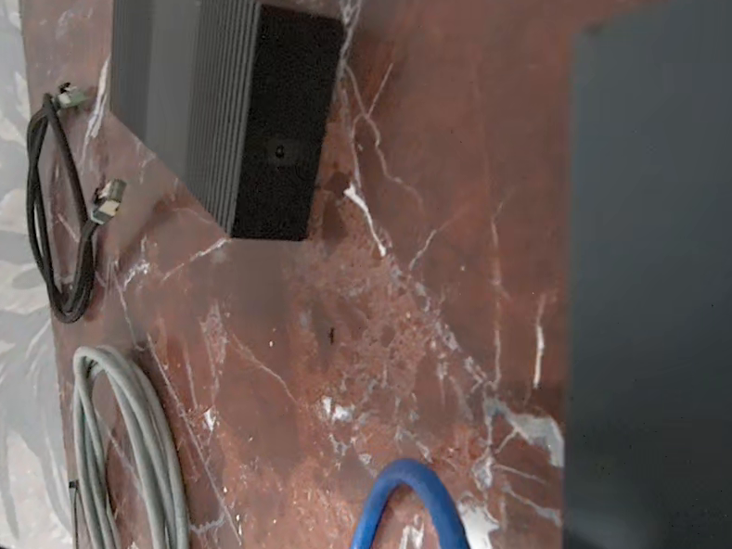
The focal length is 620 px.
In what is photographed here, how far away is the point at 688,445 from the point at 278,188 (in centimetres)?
15.0

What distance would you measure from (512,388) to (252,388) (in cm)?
14.2

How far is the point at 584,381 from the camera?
104 mm

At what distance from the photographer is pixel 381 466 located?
0.628 ft

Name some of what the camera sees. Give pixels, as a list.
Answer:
- black cable coil (59, 221)
- grey cable (132, 471)

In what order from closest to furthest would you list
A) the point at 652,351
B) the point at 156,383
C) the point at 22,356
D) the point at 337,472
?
the point at 652,351 → the point at 337,472 → the point at 156,383 → the point at 22,356

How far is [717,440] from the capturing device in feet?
0.28

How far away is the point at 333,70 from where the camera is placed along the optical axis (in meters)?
0.20

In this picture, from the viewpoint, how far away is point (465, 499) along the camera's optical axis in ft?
0.53

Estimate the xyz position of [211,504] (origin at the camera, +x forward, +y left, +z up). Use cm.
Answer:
(30.4, 7.8, -10.9)

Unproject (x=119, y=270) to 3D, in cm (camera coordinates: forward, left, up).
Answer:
(40.9, 15.9, 0.0)

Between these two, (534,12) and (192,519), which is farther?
(192,519)

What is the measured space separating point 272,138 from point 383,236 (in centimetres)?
4.6

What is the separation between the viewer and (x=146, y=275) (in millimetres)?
366

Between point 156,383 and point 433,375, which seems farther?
point 156,383

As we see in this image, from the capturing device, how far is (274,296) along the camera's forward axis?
0.797 feet

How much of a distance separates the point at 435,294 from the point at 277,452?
4.43 inches

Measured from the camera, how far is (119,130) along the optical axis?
389mm
